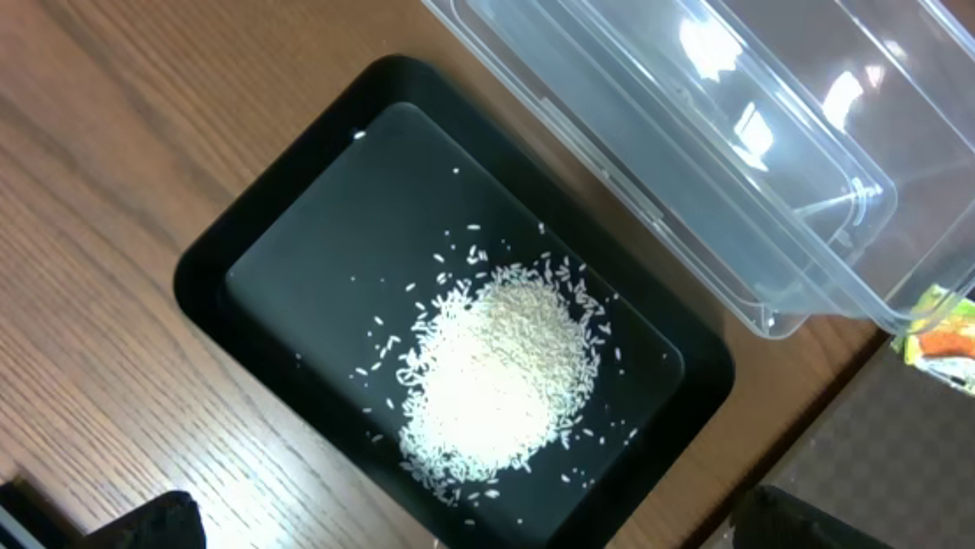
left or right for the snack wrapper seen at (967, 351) right
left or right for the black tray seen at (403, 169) left
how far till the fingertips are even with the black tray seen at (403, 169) ~28.2 cm
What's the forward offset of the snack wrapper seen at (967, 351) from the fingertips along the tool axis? ~24.3 cm
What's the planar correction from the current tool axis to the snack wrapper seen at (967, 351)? 31.9 cm right; 10.5 cm down
